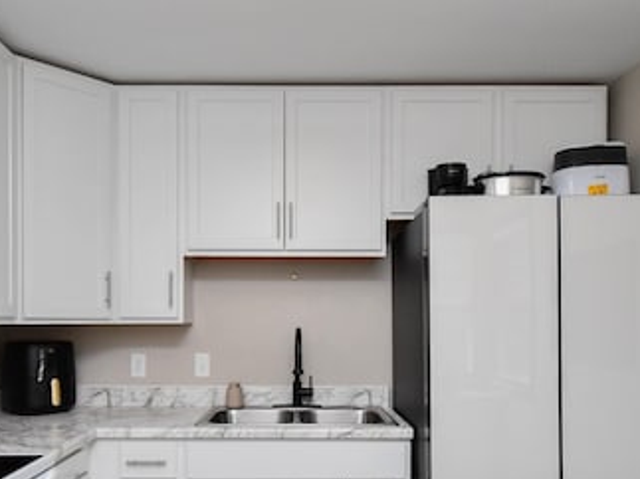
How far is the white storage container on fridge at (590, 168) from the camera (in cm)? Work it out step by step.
Opposite edges: (550, 174), (630, 172)
True span: about 29.2 cm
Span in the image = sqrt((630 - 550)^2 + (174 - 172)^2) = 80 px
Focal length: about 590 px
Depth = focal length * true span / span in the image = 590 * 29.2 / 80 = 215.3 cm
